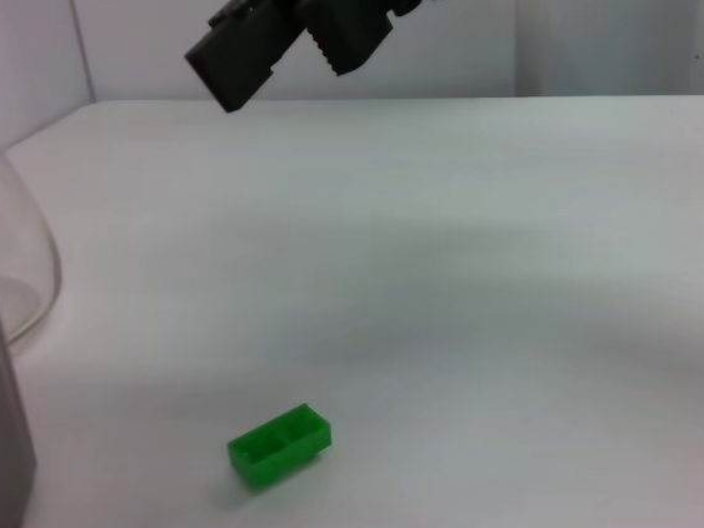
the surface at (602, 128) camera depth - 55.9 centimetres
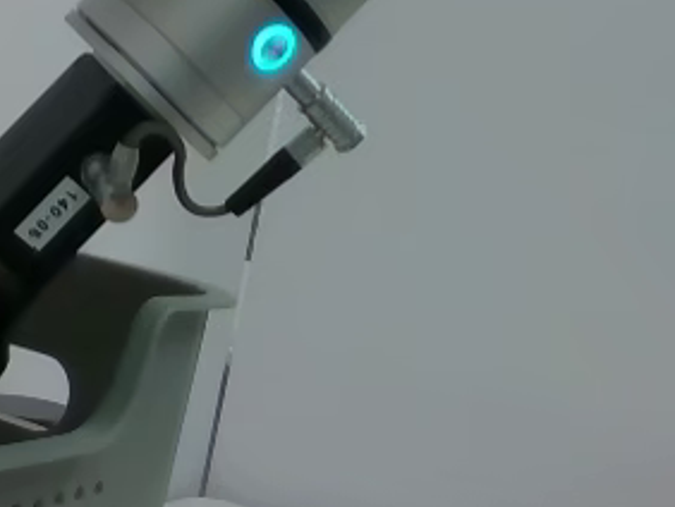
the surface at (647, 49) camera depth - 90.8 centimetres
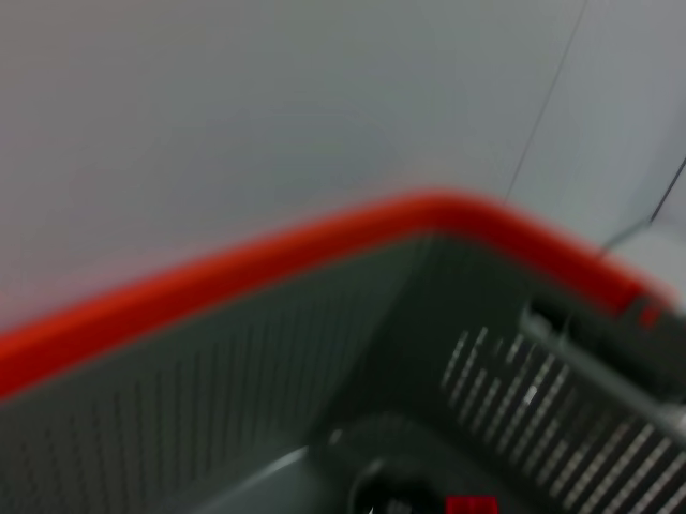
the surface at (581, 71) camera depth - 42.8 centimetres
